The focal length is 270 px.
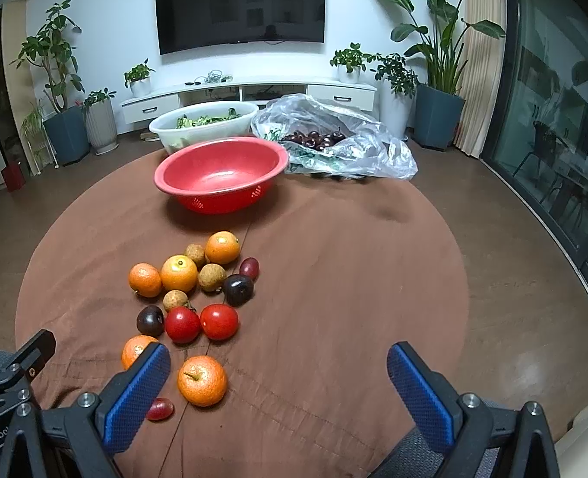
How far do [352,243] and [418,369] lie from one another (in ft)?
0.804

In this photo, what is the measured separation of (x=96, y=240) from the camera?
30.9cm

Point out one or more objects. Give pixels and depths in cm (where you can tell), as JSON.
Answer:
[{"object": "round worktop", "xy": [342, 280], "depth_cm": 27.4}, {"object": "wall television", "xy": [240, 10]}]

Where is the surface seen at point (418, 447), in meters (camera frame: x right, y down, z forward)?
(0.100, 0.153, 0.138)

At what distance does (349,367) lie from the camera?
20.1cm

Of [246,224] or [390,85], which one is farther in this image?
[390,85]

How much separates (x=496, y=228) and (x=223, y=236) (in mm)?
1575

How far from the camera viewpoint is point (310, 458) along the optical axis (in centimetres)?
14.1

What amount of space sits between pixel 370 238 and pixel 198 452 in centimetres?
29.7

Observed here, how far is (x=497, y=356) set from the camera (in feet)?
2.156

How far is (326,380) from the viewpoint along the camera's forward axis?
0.626 ft

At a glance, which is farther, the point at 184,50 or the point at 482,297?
the point at 184,50

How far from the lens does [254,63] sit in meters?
1.853

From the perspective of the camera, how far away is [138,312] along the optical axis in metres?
0.227

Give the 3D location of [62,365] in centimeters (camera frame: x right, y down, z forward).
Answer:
(-23.3, 12.0, 16.6)

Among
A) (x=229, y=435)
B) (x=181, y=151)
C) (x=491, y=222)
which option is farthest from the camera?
(x=491, y=222)

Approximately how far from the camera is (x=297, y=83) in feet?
5.724

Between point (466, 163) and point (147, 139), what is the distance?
2.781m
